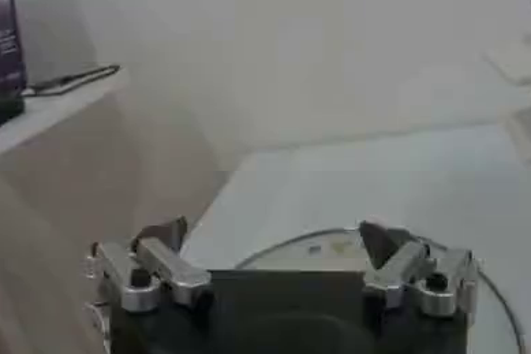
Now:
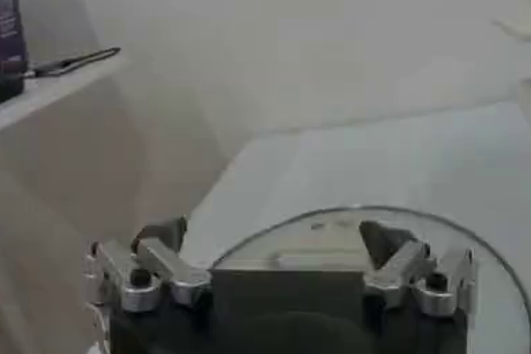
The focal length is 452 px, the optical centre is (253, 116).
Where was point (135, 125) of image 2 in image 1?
[133, 139]
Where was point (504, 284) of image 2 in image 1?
[495, 312]
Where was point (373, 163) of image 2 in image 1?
[368, 183]
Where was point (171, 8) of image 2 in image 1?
[169, 26]
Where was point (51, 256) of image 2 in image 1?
[47, 268]
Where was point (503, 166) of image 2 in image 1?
[494, 189]
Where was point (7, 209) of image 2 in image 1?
[4, 221]
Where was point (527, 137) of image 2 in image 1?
[518, 159]
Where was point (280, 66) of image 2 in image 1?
[277, 84]
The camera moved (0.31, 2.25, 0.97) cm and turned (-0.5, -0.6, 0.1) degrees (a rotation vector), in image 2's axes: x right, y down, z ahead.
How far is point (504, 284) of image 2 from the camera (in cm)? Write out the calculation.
Match in image 1: (495, 312)
Lens distortion: small
Without the rotation = (495, 312) rotated by (0.5, 0.6, -0.1) degrees = (501, 308)
Shift in y = 308 - 284 = 24 px
Pixels from centre = 308 - 116 = 192 px
Depth = (focal length × move down - pixels from centre × move ahead) / shift = (452 × 2.25 - 192 × 0.97) / 24 = (1017 - 186.24) / 24 = 830.76 / 24 = 34.6 cm
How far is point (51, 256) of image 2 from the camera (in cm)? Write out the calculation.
Match in image 1: (47, 268)
Lens distortion: small
Without the rotation = (47, 268) rotated by (0.5, 0.6, -0.1) degrees = (54, 263)
Shift in y = 263 - 256 = 7 px, too small to triangulate
Depth ≈ 115.0 cm
